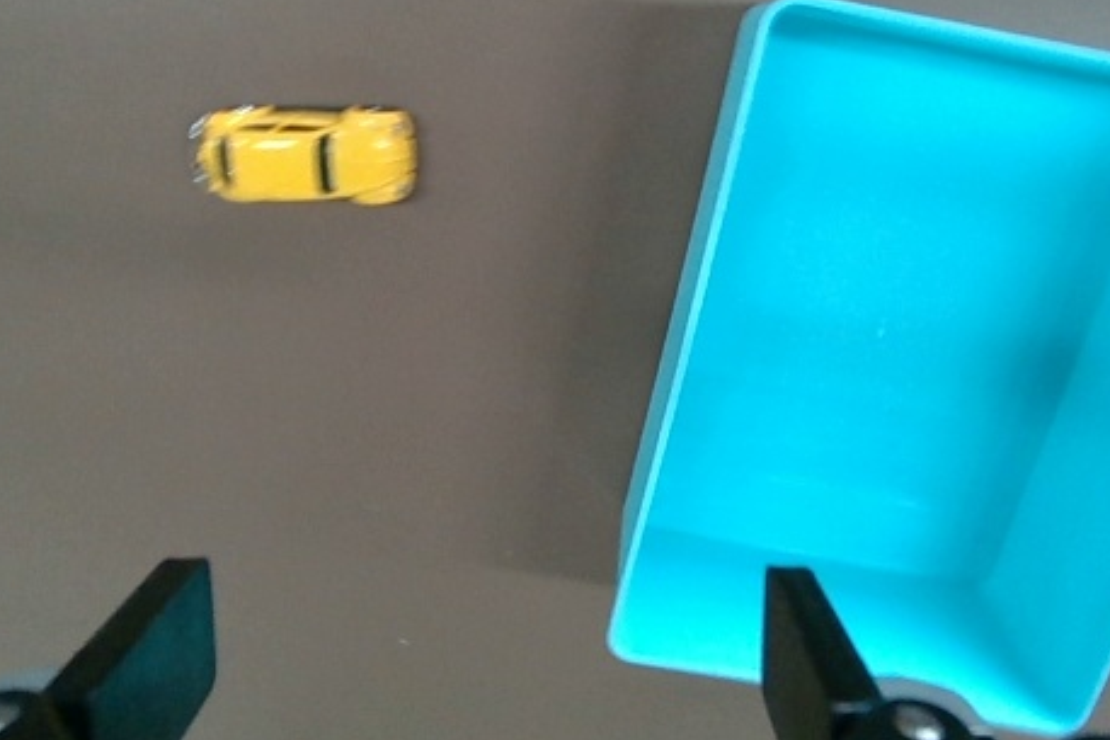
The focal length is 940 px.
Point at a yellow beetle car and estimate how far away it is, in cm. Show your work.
Position in the image: (253, 154)
Edge pixels: (301, 201), (303, 109)
Span in pixels = sqrt((303 - 301)^2 + (201 - 109)^2) = 92 px
Actual span ≈ 4.6 cm
Depth = focal length * actual span / span in pixels = 940 * 4.6 / 92 = 47.0 cm
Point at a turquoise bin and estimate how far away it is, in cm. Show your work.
Position in the image: (992, 265)
Edge pixels: (912, 681), (1037, 40)
Span in pixels = sqrt((1037 - 912)^2 + (681 - 40)^2) = 653 px
Actual span ≈ 32.3 cm
Depth = focal length * actual span / span in pixels = 940 * 32.3 / 653 = 46.5 cm
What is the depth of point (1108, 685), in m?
0.570
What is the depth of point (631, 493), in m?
0.524
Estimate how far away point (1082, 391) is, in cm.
49.4
